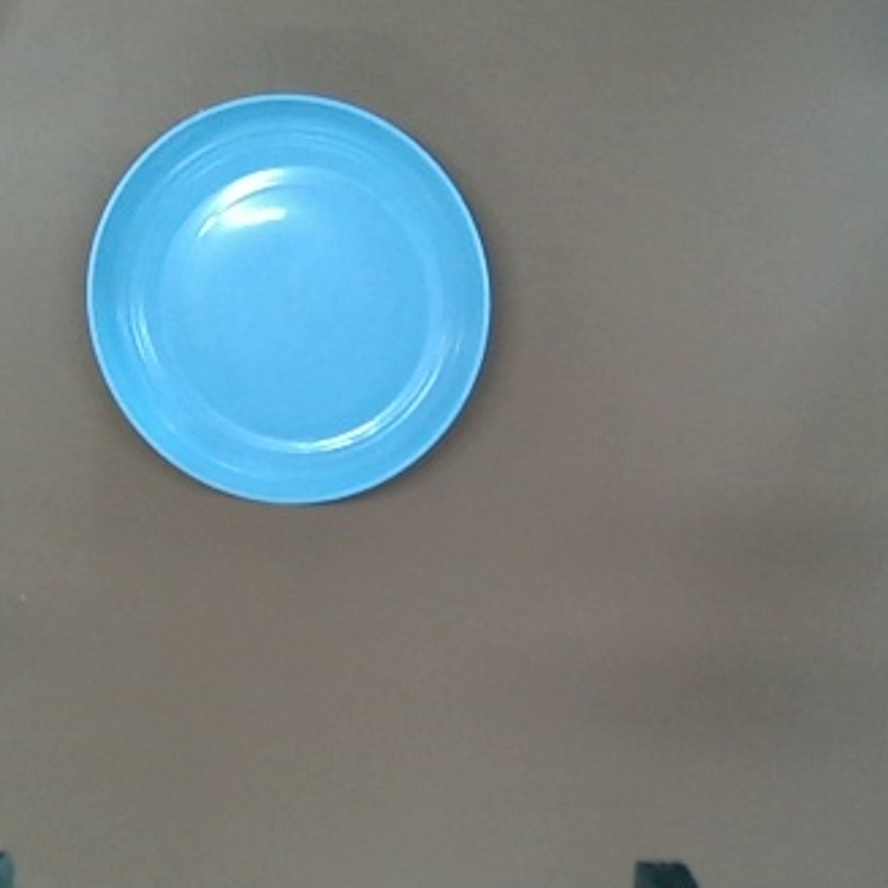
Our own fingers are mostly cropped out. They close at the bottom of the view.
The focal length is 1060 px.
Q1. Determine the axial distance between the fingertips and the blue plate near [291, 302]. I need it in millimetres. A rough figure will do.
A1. 385 millimetres

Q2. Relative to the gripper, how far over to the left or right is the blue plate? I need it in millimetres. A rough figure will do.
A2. 42 millimetres left

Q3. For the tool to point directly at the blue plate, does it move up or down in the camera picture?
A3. up

